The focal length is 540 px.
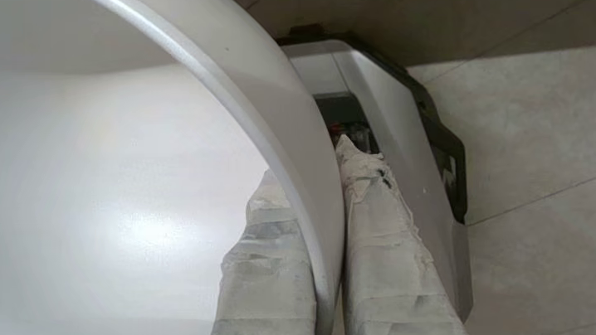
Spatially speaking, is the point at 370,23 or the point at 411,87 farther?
the point at 370,23

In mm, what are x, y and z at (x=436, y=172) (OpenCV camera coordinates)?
(246, 11, 965)

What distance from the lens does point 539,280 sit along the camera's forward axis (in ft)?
4.032

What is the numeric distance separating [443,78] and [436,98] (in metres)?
0.043

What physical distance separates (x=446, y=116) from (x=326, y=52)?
0.357 m

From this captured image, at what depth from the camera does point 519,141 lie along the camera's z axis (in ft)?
3.687

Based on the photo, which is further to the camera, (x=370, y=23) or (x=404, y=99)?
(x=370, y=23)

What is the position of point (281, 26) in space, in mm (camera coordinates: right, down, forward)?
(-36, -299, 1162)

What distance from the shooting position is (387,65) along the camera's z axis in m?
0.925

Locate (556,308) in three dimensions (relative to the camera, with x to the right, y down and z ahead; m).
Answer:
(0.601, 0.331, 1.244)

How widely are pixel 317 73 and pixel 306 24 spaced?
25.6cm

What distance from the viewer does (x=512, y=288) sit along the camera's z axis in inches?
49.47

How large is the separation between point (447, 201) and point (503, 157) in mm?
247

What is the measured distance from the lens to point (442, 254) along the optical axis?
3.193 ft

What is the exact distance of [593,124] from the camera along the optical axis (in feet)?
3.508

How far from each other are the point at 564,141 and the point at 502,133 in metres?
0.119

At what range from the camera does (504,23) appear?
3.415 feet

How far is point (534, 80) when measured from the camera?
106.7cm

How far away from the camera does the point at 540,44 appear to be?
1.039m

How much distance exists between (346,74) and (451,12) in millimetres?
288

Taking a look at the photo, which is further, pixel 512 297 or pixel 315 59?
pixel 512 297
